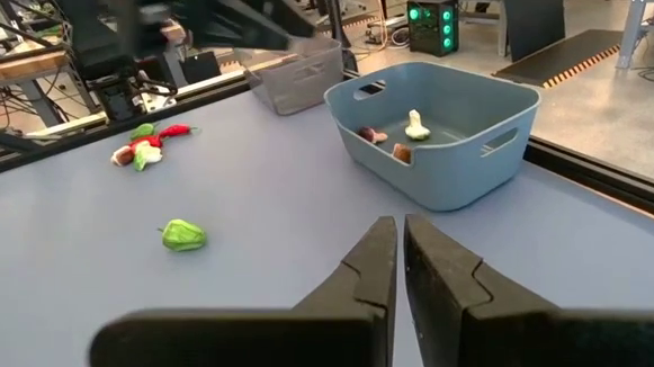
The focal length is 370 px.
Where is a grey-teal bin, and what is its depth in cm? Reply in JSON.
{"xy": [476, 109], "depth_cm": 41.3}
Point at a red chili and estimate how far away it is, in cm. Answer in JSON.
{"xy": [176, 130], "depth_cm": 58.5}
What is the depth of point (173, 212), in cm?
40.8
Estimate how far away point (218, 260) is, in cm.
33.3
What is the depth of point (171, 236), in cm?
34.3
